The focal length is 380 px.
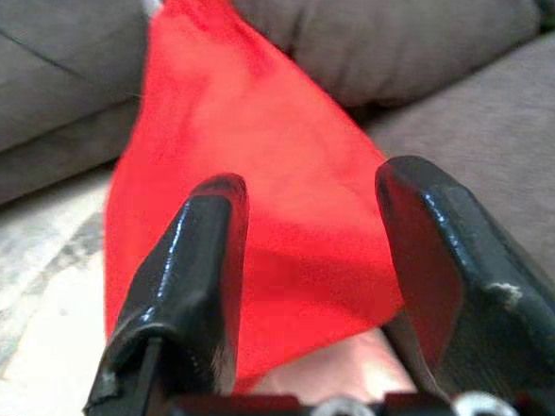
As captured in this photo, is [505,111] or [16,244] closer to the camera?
[505,111]

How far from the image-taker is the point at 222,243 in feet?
0.209

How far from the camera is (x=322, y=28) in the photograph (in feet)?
0.701

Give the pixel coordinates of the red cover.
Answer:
[270,172]

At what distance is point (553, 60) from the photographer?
0.203 meters

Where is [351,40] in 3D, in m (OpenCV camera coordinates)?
(0.041, -0.094, 0.213)

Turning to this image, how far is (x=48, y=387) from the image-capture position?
0.602 meters

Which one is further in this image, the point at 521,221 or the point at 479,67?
the point at 479,67

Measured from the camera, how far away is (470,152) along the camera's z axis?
0.183 meters

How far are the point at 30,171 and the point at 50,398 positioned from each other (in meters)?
0.481

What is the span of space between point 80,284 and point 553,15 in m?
0.794

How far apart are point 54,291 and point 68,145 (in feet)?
1.013

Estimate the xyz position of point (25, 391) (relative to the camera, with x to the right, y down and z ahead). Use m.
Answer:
(-0.409, 0.299, 0.605)

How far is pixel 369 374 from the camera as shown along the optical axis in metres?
0.209

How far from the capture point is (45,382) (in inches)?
23.93

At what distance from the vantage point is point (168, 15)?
34.1 cm

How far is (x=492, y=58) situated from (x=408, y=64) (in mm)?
52

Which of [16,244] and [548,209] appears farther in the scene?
[16,244]
